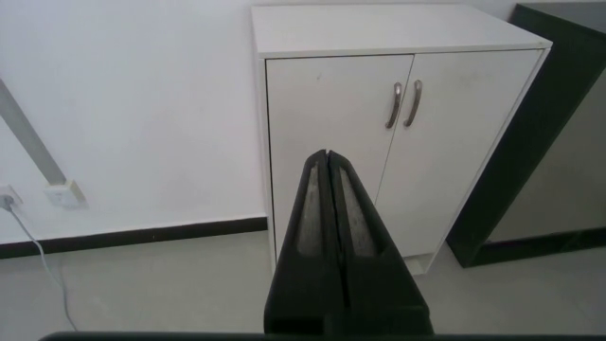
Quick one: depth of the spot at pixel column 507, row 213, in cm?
101.8 cm from the camera.
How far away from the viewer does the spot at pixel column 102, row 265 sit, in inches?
46.3 in or so.
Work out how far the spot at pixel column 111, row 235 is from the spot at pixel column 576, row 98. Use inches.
approx 59.9 in
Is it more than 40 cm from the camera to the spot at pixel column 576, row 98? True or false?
True.
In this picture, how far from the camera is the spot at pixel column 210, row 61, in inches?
Looks like 32.6 in.
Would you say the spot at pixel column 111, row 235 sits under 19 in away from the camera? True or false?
False.
